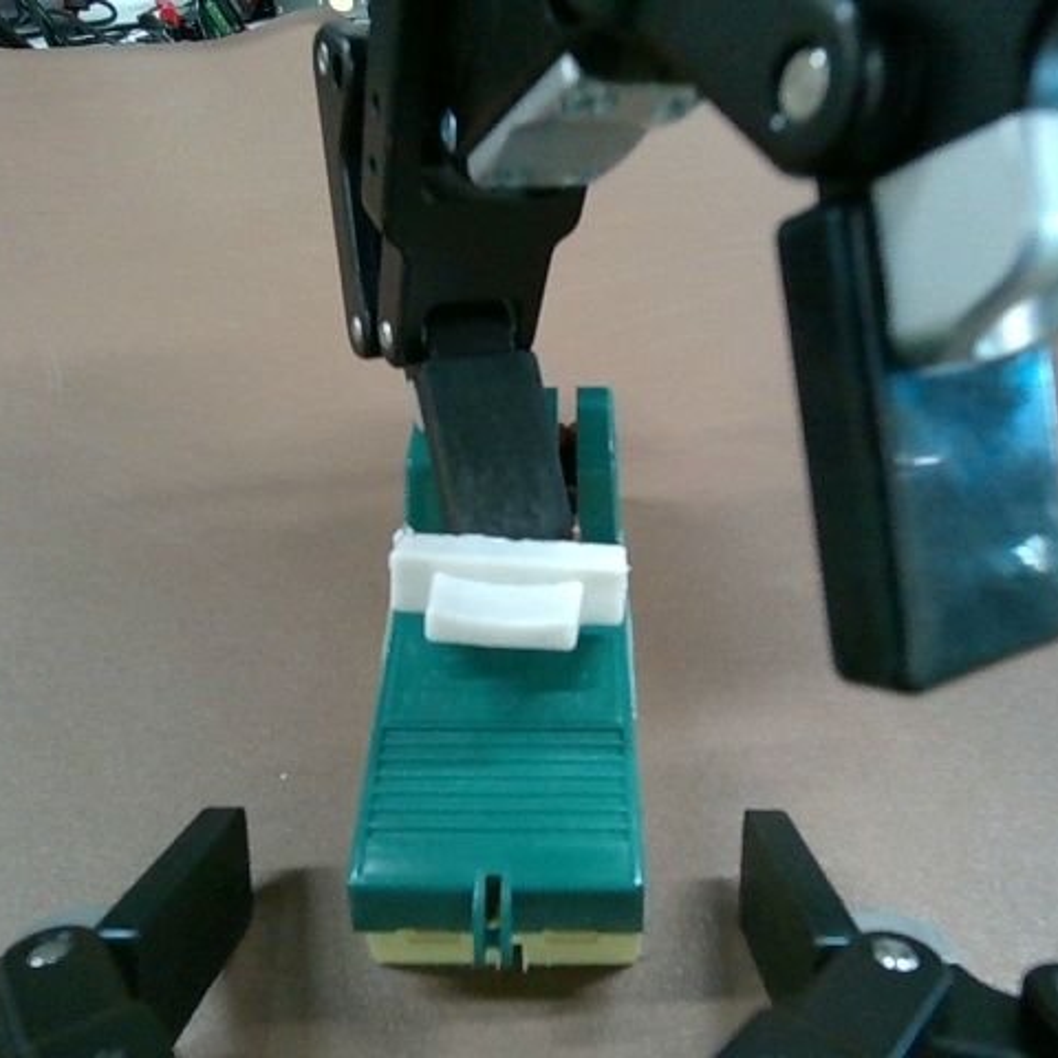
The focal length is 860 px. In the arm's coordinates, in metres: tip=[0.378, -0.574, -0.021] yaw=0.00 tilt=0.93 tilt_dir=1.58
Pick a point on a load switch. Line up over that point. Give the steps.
Load switch: pixel (501, 752)
Where the gripper would land: (497, 861)
Offset right in the picture ≈ 0.003 m
Offset up in the picture ≈ -0.002 m
Picture right, in the arm's axes = (cos(yaw), sin(yaw)) = (cos(0.00), sin(0.00)) = (1.000, 0.000)
Picture up, in the arm's axes = (-sin(yaw), cos(yaw)) = (0.000, 1.000)
Move = offset right · picture right + offset up · picture up = 0.003 · (1.000, 0.000) + (-0.002) · (0.000, 1.000) = (0.003, -0.002) m
New position = tip + move = (0.378, -0.574) + (0.003, -0.002) = (0.381, -0.576) m
Distance to move = √(0.003² + (-0.002)²) = 0.004 m
Lined up already (within 0.02 m)? 0.004 < 0.02, so yes
